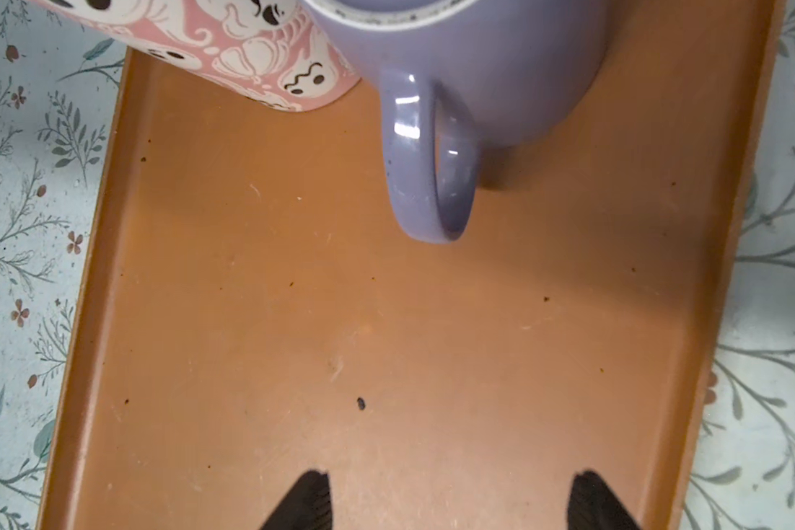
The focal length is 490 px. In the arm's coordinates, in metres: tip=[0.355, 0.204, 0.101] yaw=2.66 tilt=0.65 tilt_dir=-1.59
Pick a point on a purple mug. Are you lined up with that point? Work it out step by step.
Purple mug: at (458, 46)
Spot straight below the gripper: (522, 392)
Error right in the picture ≈ 0.000 m
Error up in the picture ≈ 0.088 m
Picture right, in the arm's axes = (cos(yaw), sin(yaw)) = (cos(2.66), sin(2.66)) = (-0.886, 0.463)
Picture up, in the arm's axes = (-sin(yaw), cos(yaw)) = (-0.463, -0.886)
Move = error right × picture right + error up × picture up = 0.000 × (-0.886, 0.463) + 0.088 × (-0.463, -0.886) = (-0.041, -0.078) m
New position = tip + move = (0.355, 0.204) + (-0.041, -0.078) = (0.314, 0.126) m
Length of the move = √((-0.041)² + (-0.078)²) = 0.088 m
Lined up (within 0.02 m)? 0.088 ≥ 0.02, so no
